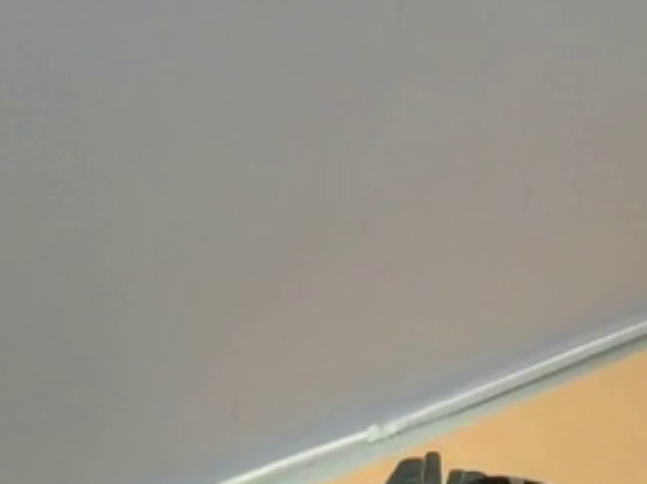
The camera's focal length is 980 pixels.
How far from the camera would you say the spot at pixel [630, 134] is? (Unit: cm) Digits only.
75.3
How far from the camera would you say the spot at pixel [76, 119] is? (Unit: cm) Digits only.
55.6
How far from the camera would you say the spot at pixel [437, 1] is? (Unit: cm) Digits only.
62.2
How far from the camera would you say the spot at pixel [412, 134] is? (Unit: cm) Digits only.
65.9
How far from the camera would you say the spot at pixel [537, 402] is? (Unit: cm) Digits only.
78.2
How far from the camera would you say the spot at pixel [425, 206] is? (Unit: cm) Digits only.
69.4
